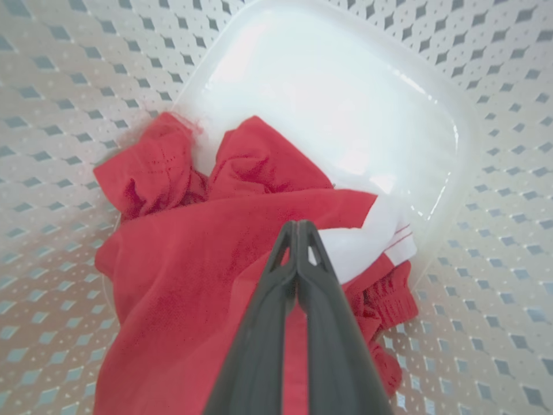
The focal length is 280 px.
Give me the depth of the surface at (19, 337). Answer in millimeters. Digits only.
140
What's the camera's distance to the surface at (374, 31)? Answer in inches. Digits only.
6
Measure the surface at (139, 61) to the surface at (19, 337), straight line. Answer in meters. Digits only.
0.15
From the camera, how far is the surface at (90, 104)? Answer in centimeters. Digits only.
14
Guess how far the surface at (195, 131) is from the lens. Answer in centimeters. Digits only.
19
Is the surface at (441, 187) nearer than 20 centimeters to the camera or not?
yes
